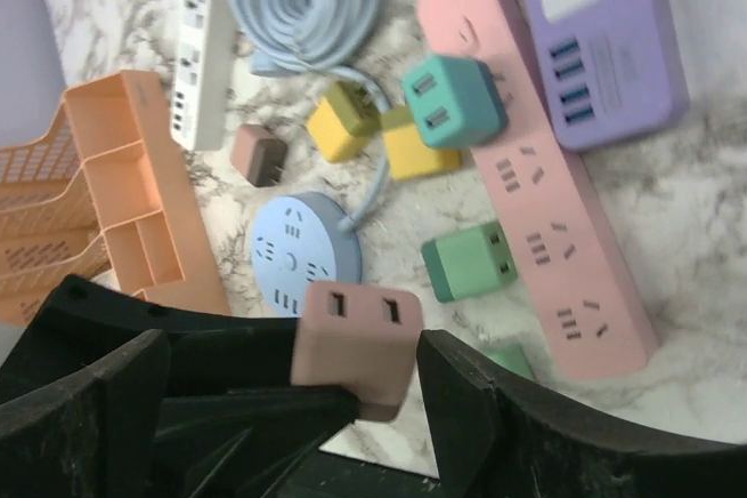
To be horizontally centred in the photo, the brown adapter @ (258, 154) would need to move right.
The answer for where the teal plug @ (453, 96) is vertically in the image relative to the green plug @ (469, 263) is up.
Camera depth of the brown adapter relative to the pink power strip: farther.
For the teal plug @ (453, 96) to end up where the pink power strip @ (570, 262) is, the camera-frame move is 6.5 centimetres to the right, 7.6 centimetres down and 2.1 centimetres forward.
